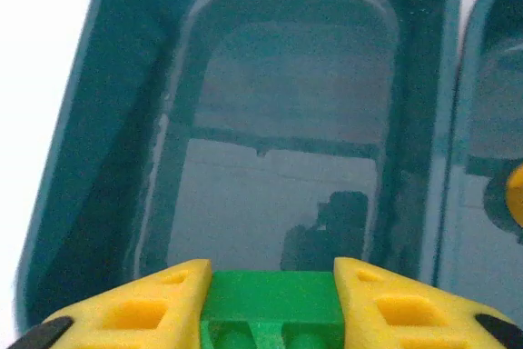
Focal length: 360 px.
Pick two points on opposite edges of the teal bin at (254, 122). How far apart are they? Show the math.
Physical span ≈ 16.6 cm
Edges: (57, 127), (448, 127)
Span in pixels = 448 - 57 = 391 px
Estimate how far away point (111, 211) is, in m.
0.195
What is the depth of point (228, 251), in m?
0.199
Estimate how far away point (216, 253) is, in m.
0.201
